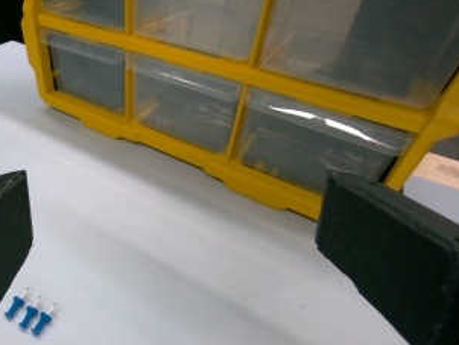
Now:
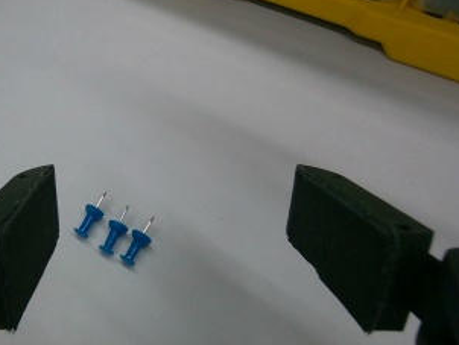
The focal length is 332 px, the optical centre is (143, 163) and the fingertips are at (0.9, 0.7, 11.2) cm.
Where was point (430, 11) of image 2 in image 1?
[245, 163]
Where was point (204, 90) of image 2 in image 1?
[106, 214]
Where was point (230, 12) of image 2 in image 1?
[132, 155]
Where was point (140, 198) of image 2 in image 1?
[50, 290]
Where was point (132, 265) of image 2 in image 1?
[38, 335]
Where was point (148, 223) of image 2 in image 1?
[52, 307]
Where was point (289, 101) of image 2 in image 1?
[160, 221]
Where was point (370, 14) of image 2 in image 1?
[210, 163]
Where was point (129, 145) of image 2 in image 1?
[49, 254]
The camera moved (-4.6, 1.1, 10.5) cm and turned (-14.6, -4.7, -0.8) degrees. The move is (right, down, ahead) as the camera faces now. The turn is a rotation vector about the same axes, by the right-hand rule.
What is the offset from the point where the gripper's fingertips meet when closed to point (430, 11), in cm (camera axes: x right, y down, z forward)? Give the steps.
Same point in image 1: (245, 163)
Lens distortion: small
Corrected for the turn = (245, 163) rotated by (14.6, 4.7, 0.8) degrees = (280, 77)
Shift in x = 280 - 430 = -150 px
Pixels from centre = 280 - 143 = 137 px
Depth = (focal length * move right - pixels from centre * move ahead) / shift = (332 * (-4.6) - 137 * 10.5) / (-150) = (-1527.2 - 1438.5) / (-150) = -2965.7 / (-150) = 19.8 cm
Right of the camera ~ 17.3 cm
Down from the camera ~ -9.2 cm
From the fingertips = (right, down, depth) - fingertips = (17.3, -9.2, 19.8) - (0.9, 0.7, 11.2) = (16.4, -9.9, 8.6) cm
Between the fingers? no
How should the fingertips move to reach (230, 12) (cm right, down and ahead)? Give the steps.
Same point in image 1: (132, 155)
Lens distortion: small
Corrected for the turn = (132, 155) rotated by (14.6, 4.7, 0.8) degrees = (160, 68)
Shift in x = 160 - 230 = -70 px
Pixels from centre = 160 - 143 = 17 px
Depth = (focal length * move right - pixels from centre * move ahead) / shift = (332 * (-4.6) - 17 * 10.5) / (-70) = (-1527.2 - 178.5) / (-70) = -1705.7 / (-70) = 24.4 cm
Right of the camera = (x - centre x) * depth / focal length = (230 - 143) * 24.4 / 332 = 6.4 cm
Down from the camera = (y - centre y) * depth / focal length = (12 - 163) * 24.4 / 332 = -11.1 cm
From the fingertips = (right, down, depth) - fingertips = (6.4, -11.1, 24.4) - (0.9, 0.7, 11.2) = (5.5, -11.8, 13.2) cm
Between the fingers? no
